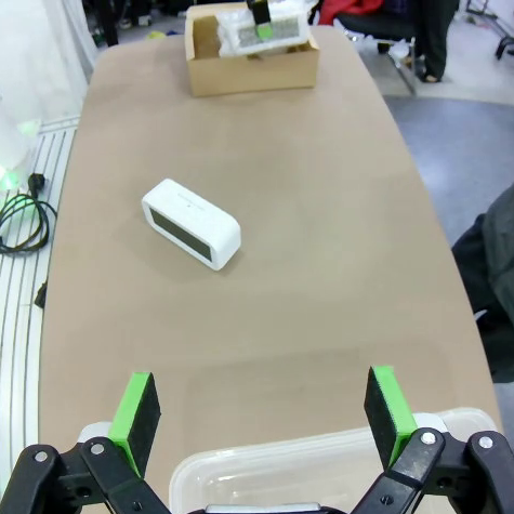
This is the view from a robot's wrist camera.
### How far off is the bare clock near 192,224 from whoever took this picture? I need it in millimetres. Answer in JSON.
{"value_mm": 482}

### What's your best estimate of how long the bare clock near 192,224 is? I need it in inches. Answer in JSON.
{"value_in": 5.5}

